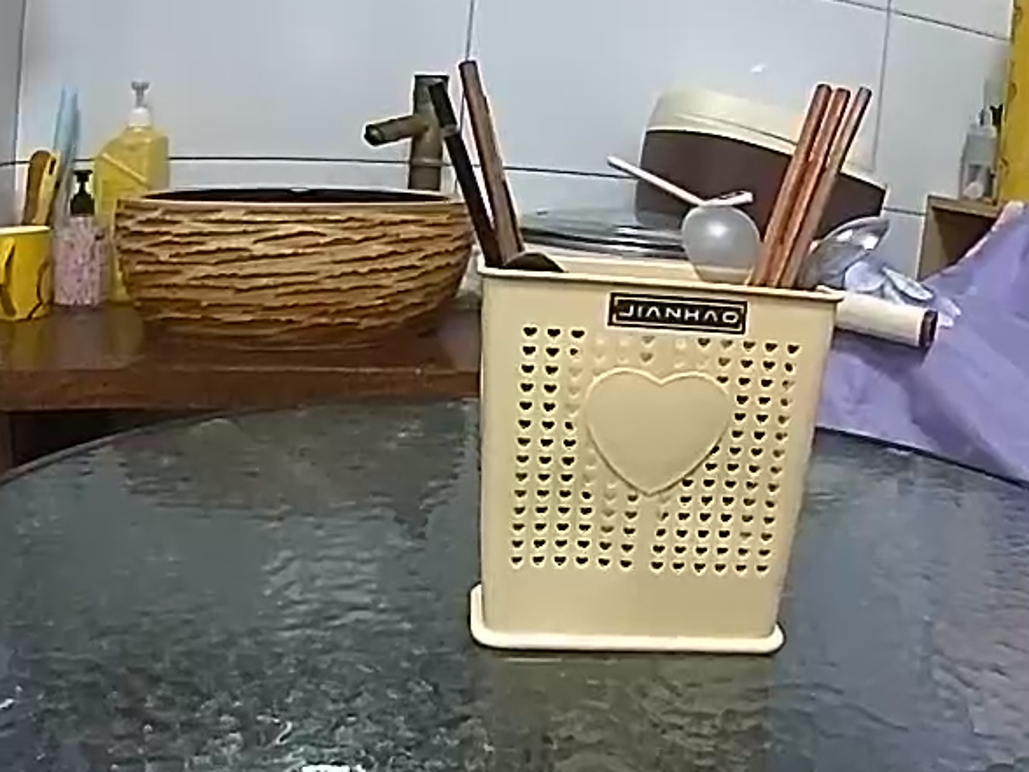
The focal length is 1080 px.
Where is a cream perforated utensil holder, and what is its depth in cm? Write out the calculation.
Location: (646, 410)
Edges: (482, 455), (805, 467)
Size in pixels = sqrt((805 - 482)^2 + (467 - 455)^2) = 323 px
Actual size ≈ 13.1 cm
Depth = focal length * actual size / size in pixels = 1080 * 13.1 / 323 = 43.8 cm
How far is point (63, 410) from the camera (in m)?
0.952
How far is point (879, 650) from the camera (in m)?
0.477
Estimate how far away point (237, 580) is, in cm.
49.5
